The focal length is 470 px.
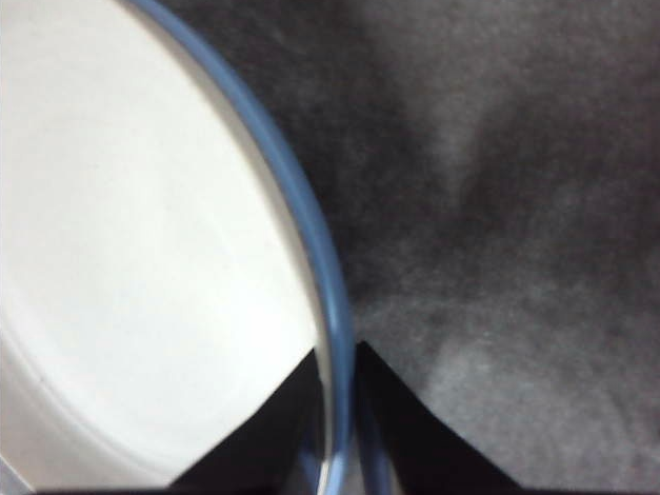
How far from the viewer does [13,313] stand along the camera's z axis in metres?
0.21

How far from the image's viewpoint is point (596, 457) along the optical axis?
0.376 ft

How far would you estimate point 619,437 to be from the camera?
0.362ft

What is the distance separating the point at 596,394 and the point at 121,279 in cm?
15.0

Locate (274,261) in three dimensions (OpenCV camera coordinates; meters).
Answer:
(-0.015, 0.004, 0.131)

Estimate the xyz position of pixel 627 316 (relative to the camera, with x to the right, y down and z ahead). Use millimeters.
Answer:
(64, 15, 102)

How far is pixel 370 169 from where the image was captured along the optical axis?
0.392 ft

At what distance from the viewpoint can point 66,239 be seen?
177 mm

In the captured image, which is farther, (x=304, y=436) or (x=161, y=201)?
(x=161, y=201)

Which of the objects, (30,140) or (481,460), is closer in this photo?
(481,460)

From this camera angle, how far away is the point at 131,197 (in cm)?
15.2

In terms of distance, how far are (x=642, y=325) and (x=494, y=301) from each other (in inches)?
1.21

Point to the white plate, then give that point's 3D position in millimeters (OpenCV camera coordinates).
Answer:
[132, 258], at (-67, 4, 163)

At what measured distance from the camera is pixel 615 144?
3.67 inches

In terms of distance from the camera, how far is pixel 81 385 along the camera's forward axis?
0.20 meters

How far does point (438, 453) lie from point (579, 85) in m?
0.07

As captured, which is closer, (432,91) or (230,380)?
(432,91)
